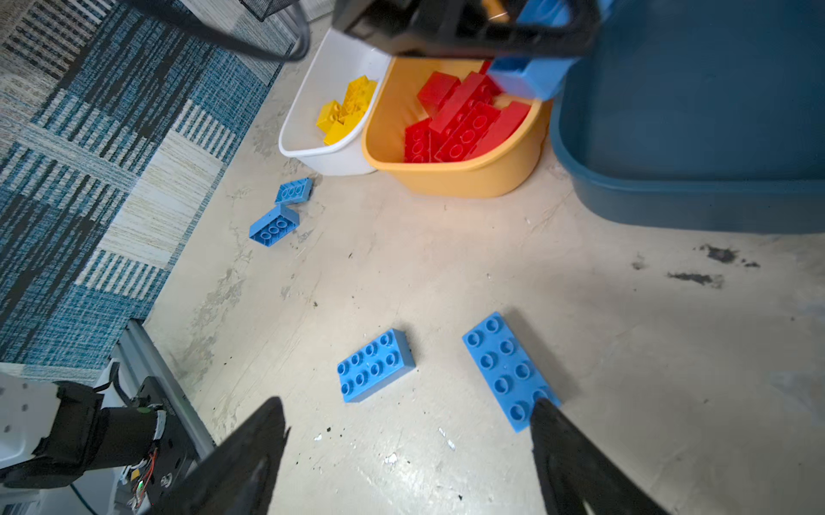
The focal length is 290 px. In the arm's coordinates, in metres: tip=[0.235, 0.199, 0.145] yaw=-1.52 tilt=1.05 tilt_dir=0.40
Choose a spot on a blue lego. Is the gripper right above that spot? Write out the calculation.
Blue lego: at (517, 383)
Spot straight below the gripper: (509, 422)
Error right in the image: about 0.013 m
Error up in the image: about 0.020 m
Image right, in the arm's axes = (cos(yaw), sin(yaw)) = (cos(-1.52), sin(-1.52)) = (0.051, -0.999)
Image up, in the arm's axes = (-sin(yaw), cos(yaw)) = (0.999, 0.051)
Move = error right * image right + error up * image up = 0.013 * (0.051, -0.999) + 0.020 * (0.999, 0.051) = (0.021, -0.012) m
Goal = tip + move = (0.235, 0.199) + (0.021, -0.012) = (0.256, 0.187) m
Length of the move = sqrt(0.021^2 + (-0.012)^2) = 0.024 m
Lined up (within 0.02 m)? 0.024 >= 0.02, so no
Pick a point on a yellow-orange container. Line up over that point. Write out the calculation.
Yellow-orange container: at (482, 177)
Spot straight below the gripper: (509, 422)
Error right in the image: about 0.017 m, after correcting for the viewing angle (in raw pixels, the point is left of the landing spot)
Error up in the image: about 0.154 m
Image right, in the arm's axes = (cos(yaw), sin(yaw)) = (cos(-1.52), sin(-1.52)) = (0.051, -0.999)
Image up, in the arm's axes = (-sin(yaw), cos(yaw)) = (0.999, 0.051)
Move = error right * image right + error up * image up = 0.017 * (0.051, -0.999) + 0.154 * (0.999, 0.051) = (0.155, -0.009) m
Goal = tip + move = (0.235, 0.199) + (0.155, -0.009) = (0.390, 0.190) m
Length of the move = sqrt(0.155^2 + (-0.009)^2) = 0.155 m
Lined up already (within 0.02 m)? 0.155 >= 0.02, so no
